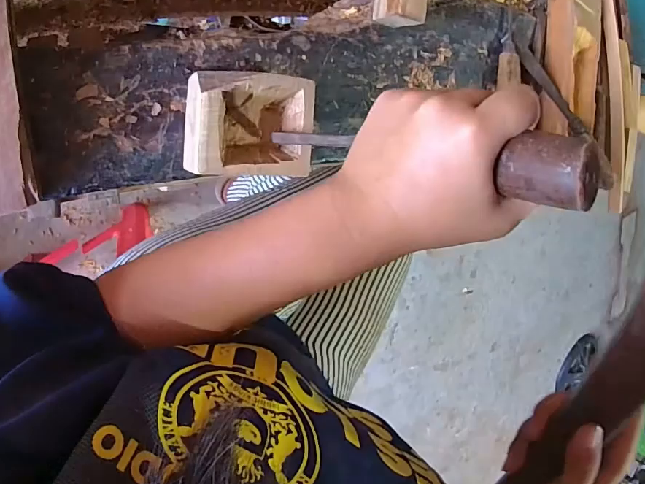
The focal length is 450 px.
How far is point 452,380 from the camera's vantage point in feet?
5.635

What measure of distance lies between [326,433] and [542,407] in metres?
0.146

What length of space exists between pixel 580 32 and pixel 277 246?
591 millimetres

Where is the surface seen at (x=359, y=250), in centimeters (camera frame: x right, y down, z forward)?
(1.9, 0.4, 22.7)

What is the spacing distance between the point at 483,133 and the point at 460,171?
0.020m

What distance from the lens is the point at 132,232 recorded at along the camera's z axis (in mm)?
851

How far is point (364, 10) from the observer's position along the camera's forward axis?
17.42 inches

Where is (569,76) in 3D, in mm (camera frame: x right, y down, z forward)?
(354, -229, 532)

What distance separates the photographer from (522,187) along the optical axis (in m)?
0.189

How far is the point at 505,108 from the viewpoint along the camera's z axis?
0.602 feet

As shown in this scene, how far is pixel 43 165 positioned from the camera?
0.326m

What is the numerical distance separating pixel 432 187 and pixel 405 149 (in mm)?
21

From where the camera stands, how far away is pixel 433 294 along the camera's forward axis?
150.8 centimetres

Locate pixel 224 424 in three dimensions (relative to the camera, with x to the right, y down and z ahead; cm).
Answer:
(-4.3, 8.3, 18.7)

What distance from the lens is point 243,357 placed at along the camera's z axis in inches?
9.39

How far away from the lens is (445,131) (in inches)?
7.45
